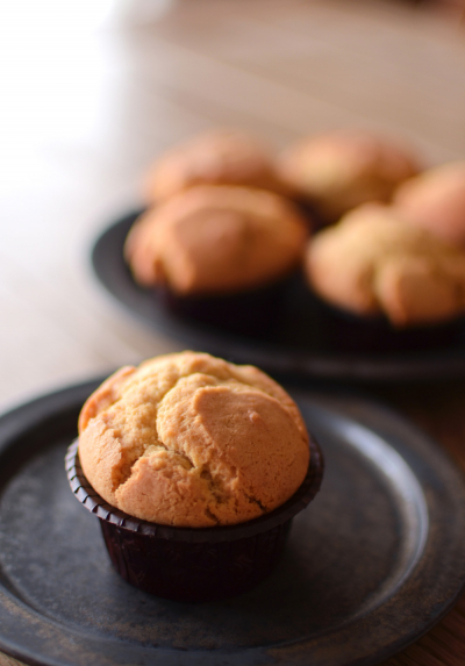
[request] Is the muffin at (194, 473)'s width bigger than 3 cm? (Y/N)
[reply] Y
